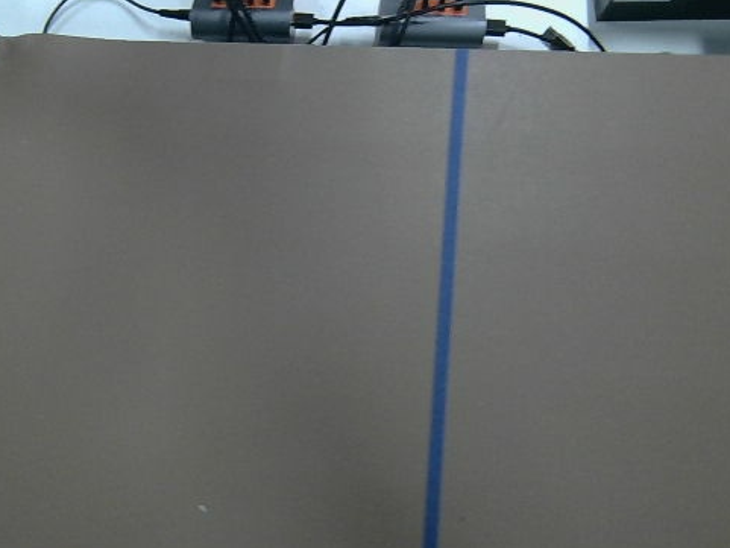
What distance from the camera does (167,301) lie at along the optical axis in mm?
515

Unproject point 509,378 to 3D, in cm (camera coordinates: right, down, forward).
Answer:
(10.2, 7.4, 50.6)

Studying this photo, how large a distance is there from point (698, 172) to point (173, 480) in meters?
0.441

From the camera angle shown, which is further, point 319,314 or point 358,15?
point 358,15

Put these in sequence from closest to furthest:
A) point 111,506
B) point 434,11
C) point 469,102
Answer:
point 111,506
point 469,102
point 434,11

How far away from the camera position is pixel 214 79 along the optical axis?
0.539 m

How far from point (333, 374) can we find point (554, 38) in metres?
0.371

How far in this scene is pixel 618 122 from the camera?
0.532 m

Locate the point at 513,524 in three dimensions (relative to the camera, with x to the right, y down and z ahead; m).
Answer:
(0.101, 0.171, 0.492)

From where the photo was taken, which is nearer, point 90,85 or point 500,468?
point 500,468

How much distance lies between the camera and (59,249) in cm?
52.0

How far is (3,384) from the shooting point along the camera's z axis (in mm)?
506

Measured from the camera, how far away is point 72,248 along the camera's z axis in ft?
1.707

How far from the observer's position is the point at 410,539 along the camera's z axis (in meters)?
0.490

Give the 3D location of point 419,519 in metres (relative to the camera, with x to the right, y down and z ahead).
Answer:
(0.037, 0.169, 0.492)

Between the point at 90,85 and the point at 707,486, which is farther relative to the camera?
the point at 90,85

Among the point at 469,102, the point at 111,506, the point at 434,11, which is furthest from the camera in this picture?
the point at 434,11

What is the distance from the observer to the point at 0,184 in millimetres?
528

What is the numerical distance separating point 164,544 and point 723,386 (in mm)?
405

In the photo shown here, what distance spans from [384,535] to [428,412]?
89 millimetres

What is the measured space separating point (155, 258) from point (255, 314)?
8.8 centimetres

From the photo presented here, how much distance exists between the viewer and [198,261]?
0.519 meters

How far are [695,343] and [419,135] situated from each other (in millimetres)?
246
